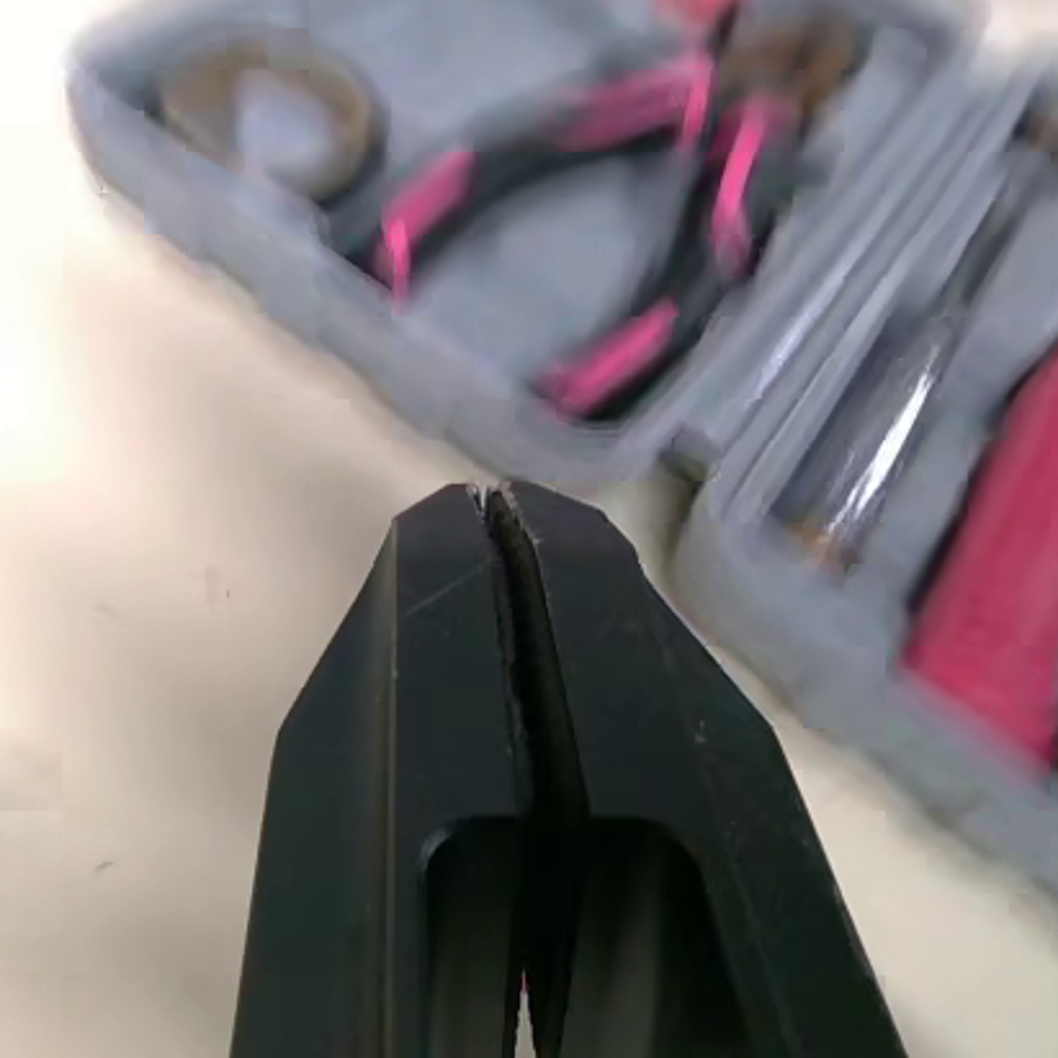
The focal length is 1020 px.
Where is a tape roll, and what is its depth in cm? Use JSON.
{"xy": [217, 91], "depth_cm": 18.3}
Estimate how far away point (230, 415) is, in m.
0.158
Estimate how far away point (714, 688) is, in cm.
6.7
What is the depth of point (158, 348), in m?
0.162
